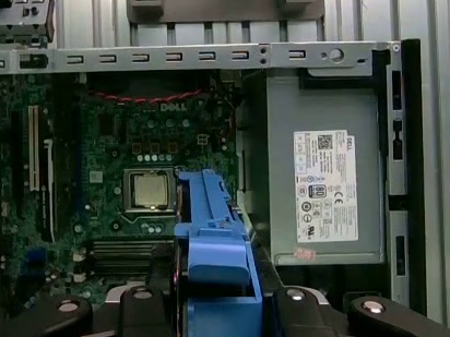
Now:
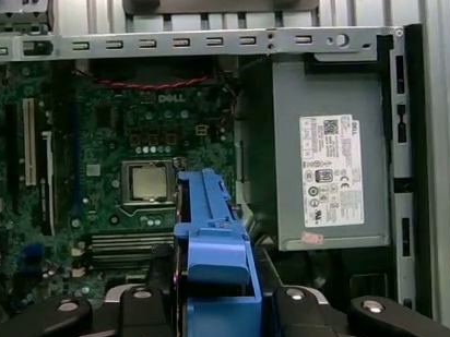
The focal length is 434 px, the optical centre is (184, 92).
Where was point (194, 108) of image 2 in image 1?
[196, 117]
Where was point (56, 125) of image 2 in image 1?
[57, 134]
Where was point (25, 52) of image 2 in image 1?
[21, 66]
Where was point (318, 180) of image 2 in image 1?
[311, 195]
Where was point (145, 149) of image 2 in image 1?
[147, 158]
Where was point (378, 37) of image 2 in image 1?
[374, 52]
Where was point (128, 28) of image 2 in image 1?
[132, 37]
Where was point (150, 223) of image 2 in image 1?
[150, 230]
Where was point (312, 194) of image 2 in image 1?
[305, 209]
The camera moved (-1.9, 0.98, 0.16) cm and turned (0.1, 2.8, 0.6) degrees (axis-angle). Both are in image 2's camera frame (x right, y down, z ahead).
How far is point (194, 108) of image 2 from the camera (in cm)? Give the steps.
Same point in image 1: (196, 117)
Lens distortion: small
With the camera's turn undone = (196, 117) rotated by (-0.1, -2.8, -0.6) degrees = (175, 118)
Shift in x = 175 - 194 = -19 px
Pixels from centre = 175 - 184 = -9 px
Depth = (focal length * move right - pixels from centre * move ahead) / shift = (434 * (-1.9) - (-9) * 0.16) / (-19) = (-824.6 - (-1.44)) / (-19) = -823.16 / (-19) = 43.3 cm
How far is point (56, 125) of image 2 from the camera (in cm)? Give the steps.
Same point in image 1: (57, 134)
Lens distortion: small
With the camera's turn undone = (57, 134) rotated by (-0.1, -2.8, -0.6) degrees = (34, 137)
Shift in x = 34 - 56 = -22 px
Pixels from centre = 34 - 184 = -150 px
Depth = (focal length * move right - pixels from centre * move ahead) / shift = (434 * (-1.9) - (-150) * 0.16) / (-22) = (-824.6 - (-24)) / (-22) = -800.6 / (-22) = 36.4 cm
